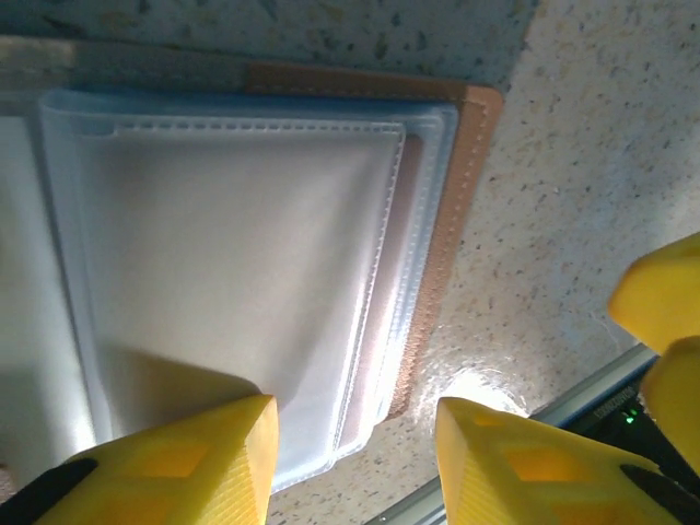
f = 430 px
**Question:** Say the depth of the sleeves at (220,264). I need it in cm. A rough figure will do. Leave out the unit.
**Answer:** 7

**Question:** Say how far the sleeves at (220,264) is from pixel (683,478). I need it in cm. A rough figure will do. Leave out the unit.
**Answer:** 35

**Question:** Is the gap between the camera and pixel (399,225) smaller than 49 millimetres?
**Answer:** No

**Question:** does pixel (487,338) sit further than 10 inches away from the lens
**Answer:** No

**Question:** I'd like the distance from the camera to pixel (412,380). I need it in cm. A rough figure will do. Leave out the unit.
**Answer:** 15

